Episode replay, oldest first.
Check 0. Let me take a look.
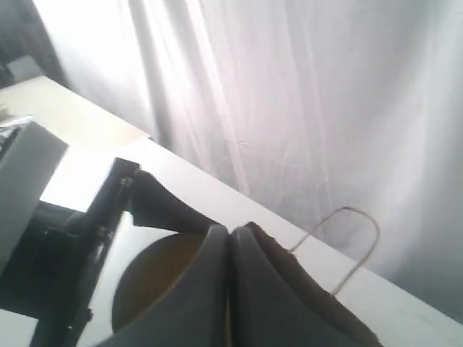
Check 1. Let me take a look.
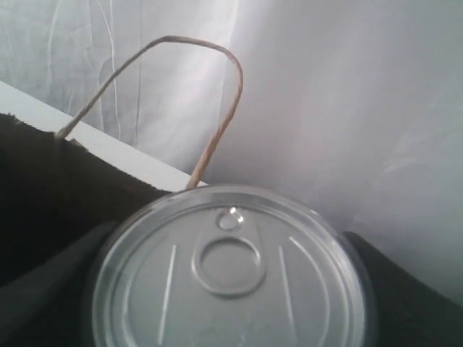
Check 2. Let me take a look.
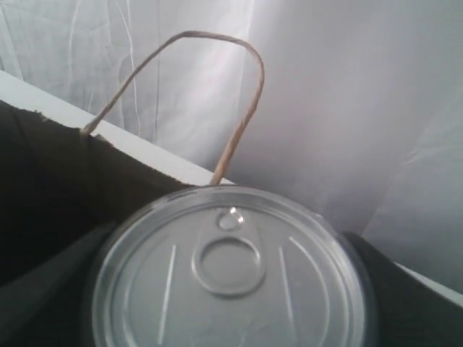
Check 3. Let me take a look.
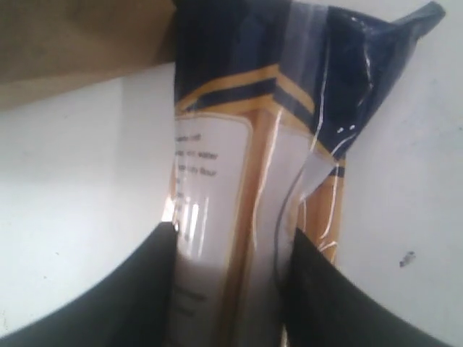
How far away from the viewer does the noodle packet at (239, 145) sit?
3.4 inches.

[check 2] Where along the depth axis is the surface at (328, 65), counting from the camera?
17.5 inches.

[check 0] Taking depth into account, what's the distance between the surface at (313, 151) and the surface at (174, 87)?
23.7 inches.

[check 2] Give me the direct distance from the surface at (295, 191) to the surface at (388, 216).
5.6 inches.

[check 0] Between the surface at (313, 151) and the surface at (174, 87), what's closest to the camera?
The surface at (313, 151).

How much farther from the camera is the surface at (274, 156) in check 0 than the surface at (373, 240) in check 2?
14.4 inches.

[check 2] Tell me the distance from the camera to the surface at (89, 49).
26.0 inches.

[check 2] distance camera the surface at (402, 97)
16.8 inches.

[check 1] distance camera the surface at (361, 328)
2.6 inches.

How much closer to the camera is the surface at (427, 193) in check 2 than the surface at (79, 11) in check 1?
4.4 inches.

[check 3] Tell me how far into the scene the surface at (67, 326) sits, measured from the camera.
2.4 inches.

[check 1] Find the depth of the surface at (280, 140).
20.8 inches.

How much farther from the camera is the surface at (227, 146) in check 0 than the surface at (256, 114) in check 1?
23.1 inches.

